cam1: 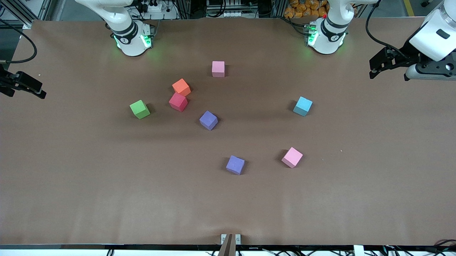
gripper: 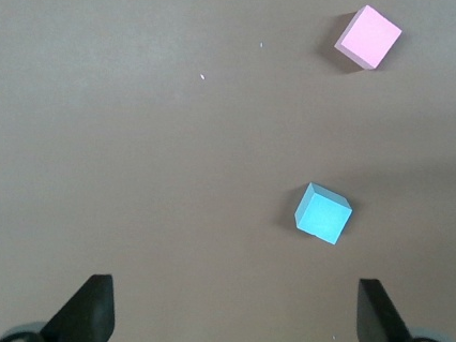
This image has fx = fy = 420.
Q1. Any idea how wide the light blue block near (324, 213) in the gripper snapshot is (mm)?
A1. approx. 73 mm

